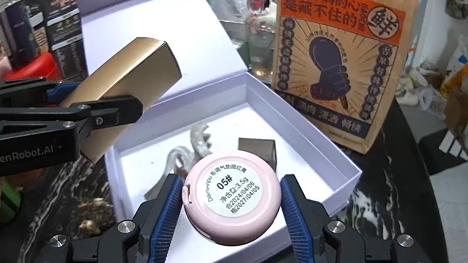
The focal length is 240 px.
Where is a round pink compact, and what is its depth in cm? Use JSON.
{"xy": [231, 193], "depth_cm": 10.9}
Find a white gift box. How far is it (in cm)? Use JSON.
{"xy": [156, 1], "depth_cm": 37.5}
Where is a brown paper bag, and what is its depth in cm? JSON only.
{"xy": [347, 12], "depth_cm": 20.8}
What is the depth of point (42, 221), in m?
0.231
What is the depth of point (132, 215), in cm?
23.7
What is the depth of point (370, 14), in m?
0.193
